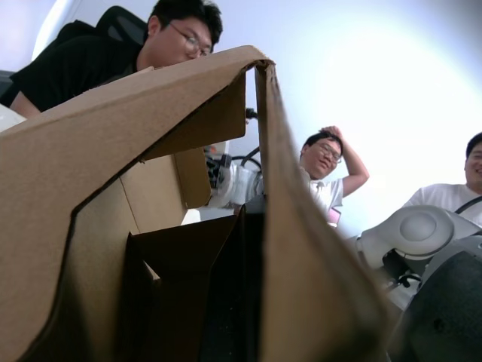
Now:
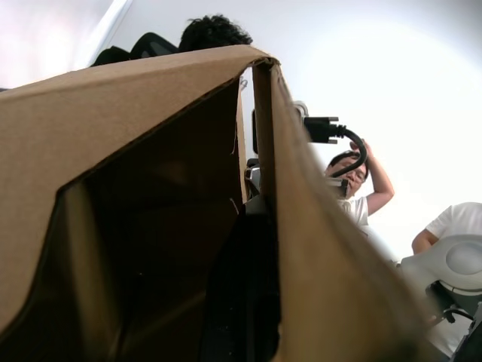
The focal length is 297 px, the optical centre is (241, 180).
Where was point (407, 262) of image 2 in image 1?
[366, 235]
